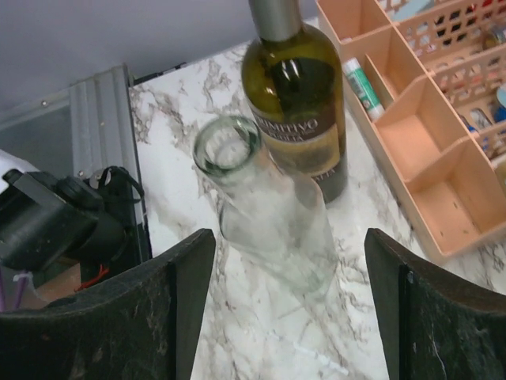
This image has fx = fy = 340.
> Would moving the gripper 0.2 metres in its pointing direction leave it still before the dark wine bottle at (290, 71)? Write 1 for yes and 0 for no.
0
